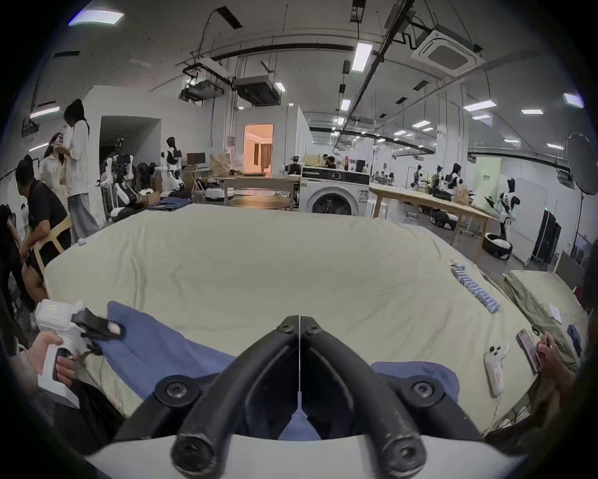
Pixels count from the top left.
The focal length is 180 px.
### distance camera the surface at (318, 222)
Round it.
Estimated at 92 cm.

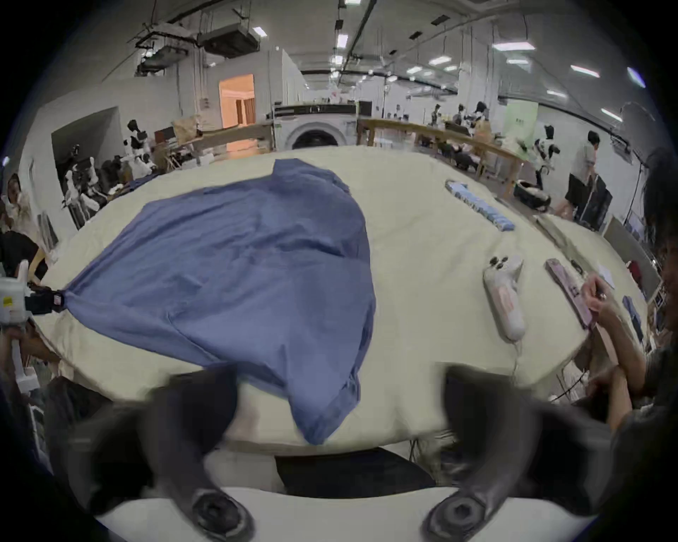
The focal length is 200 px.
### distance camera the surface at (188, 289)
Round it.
Estimated at 20 cm.

